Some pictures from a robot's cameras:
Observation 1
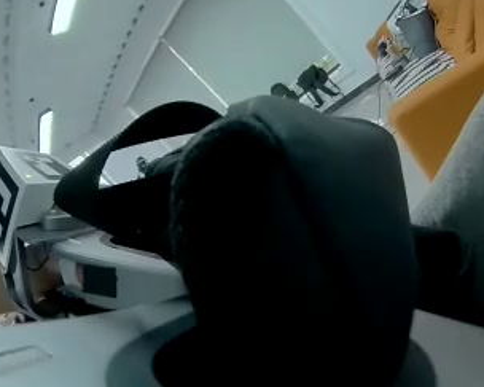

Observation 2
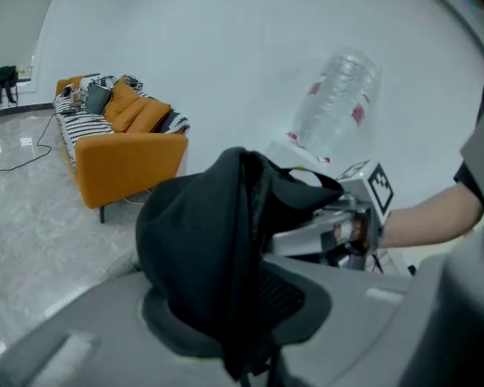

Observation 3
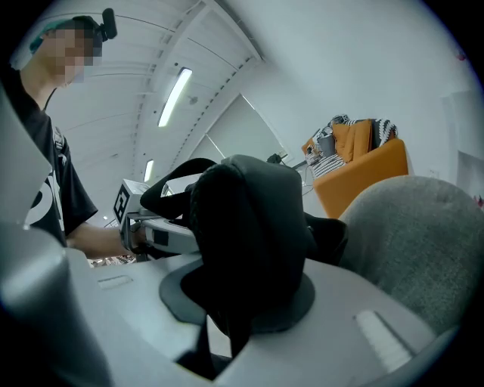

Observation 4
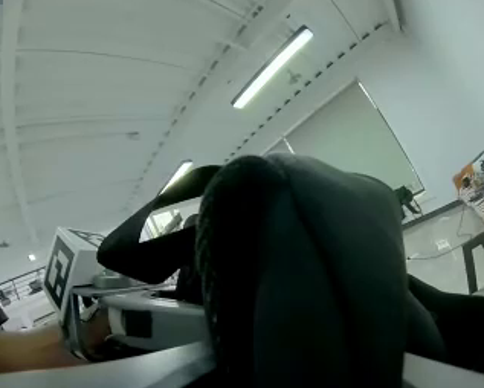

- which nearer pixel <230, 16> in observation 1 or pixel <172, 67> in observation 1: Pixel <230, 16> in observation 1.
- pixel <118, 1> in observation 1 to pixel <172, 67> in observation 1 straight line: 1.34m.
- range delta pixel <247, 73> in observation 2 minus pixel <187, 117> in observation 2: -0.22m.
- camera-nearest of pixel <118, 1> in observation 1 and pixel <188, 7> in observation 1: Pixel <118, 1> in observation 1.
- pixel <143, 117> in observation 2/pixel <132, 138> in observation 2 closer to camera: Pixel <132, 138> in observation 2.
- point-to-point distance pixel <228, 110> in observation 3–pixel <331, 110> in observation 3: 2.62m.
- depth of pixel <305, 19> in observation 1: 2.30m.
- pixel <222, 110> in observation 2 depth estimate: 0.76m.
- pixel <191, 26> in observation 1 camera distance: 3.00m.
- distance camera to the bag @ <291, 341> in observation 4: 0.06m.
